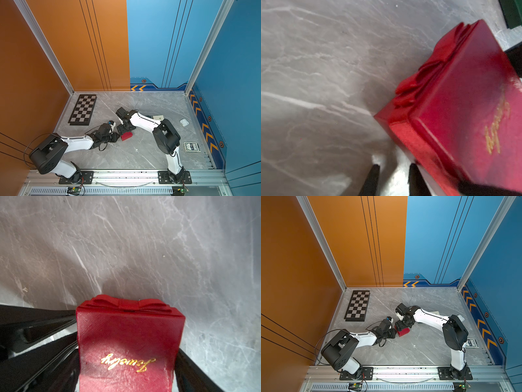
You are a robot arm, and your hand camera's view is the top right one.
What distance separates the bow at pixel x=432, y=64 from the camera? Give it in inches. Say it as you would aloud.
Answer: three inches
